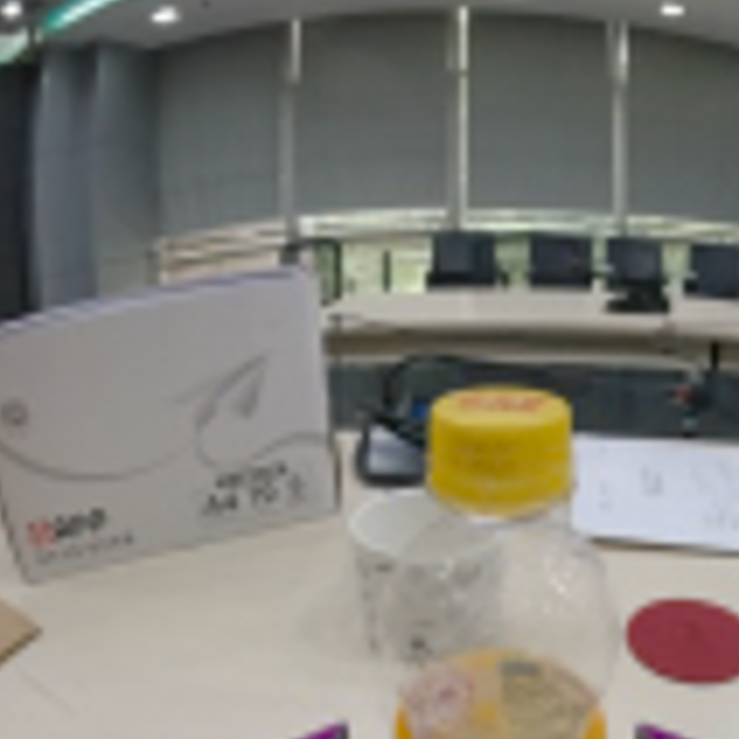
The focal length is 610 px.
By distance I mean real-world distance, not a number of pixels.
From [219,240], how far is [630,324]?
14.372 feet

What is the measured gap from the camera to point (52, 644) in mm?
384

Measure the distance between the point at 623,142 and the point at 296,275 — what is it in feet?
17.146

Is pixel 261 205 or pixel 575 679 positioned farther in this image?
pixel 261 205

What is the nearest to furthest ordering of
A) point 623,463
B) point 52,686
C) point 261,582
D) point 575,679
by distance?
point 575,679, point 52,686, point 261,582, point 623,463

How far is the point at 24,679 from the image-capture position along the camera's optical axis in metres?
0.342

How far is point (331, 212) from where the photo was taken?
17.099 feet

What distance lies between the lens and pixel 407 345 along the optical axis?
1.784m

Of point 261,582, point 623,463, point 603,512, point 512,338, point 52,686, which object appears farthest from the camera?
point 512,338

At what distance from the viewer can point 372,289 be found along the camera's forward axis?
5.305 m

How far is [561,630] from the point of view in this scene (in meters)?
0.113

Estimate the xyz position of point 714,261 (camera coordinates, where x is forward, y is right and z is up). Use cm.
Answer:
(427.0, 265.4, 99.2)

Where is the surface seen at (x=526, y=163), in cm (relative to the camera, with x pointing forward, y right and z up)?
(497.1, 125.2, 183.2)

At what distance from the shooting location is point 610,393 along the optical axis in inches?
77.54

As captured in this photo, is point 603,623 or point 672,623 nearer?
point 603,623

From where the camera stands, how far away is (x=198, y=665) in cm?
35.5

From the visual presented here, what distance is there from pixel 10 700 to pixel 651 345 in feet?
5.586

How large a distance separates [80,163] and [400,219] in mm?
2803

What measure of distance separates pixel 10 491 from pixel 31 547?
0.054 m

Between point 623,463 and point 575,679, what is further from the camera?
point 623,463

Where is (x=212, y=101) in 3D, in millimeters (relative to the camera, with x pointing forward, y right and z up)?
(5054, -1523, 2506)

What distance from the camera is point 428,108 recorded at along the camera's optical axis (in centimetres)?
493.8

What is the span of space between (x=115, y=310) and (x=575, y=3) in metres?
5.210
